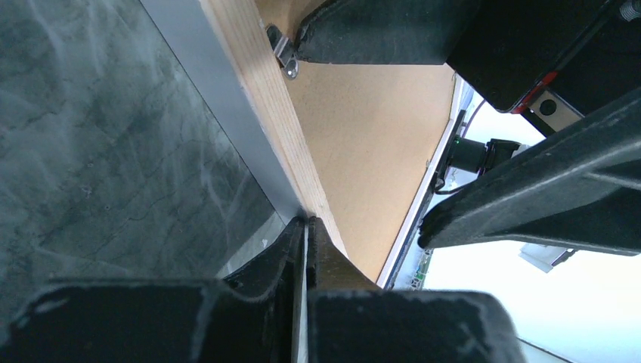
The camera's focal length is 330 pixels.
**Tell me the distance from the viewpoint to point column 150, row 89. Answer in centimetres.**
It's roughly 8.2 centimetres from the lens.

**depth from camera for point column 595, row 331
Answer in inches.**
67.4 inches or so.

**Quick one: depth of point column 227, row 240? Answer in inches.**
The camera is 5.1 inches from point column 227, row 240.

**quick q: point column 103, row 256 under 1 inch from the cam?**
No

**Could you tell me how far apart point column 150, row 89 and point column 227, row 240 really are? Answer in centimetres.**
Straight line: 6.7 centimetres.

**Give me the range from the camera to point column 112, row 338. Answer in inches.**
Around 1.2 inches.

